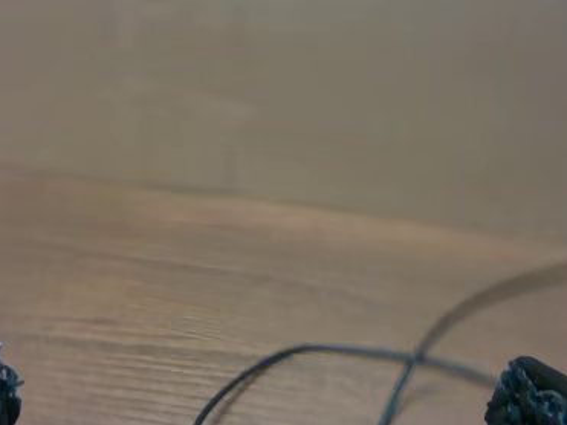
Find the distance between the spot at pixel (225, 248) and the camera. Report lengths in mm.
527
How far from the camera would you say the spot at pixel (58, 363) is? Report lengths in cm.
37.2
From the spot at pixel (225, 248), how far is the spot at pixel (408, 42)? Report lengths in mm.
289
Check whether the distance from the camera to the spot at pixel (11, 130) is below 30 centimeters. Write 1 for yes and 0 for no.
0
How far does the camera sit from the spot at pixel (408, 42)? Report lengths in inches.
20.3
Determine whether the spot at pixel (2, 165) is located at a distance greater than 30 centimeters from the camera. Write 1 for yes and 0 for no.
1
